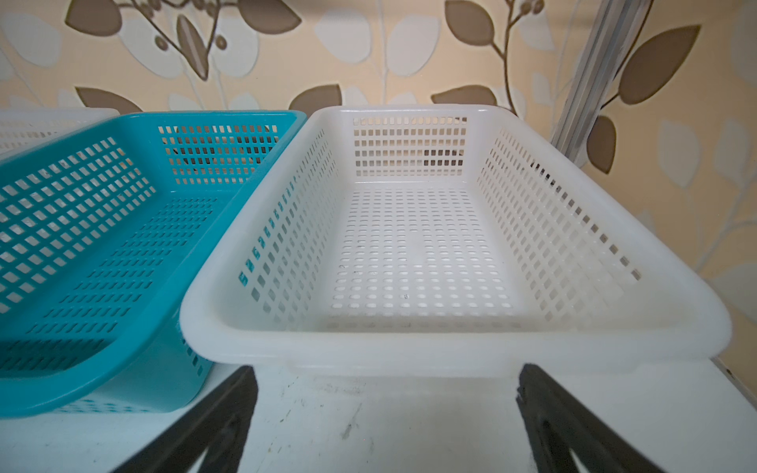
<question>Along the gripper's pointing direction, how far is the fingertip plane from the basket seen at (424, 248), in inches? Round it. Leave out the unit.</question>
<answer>8</answer>
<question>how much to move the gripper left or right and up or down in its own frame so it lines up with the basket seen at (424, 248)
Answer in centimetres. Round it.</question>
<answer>right by 4, down by 7</answer>
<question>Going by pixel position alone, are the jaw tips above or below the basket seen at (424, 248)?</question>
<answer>below</answer>
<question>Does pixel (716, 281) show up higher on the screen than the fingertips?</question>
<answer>yes</answer>
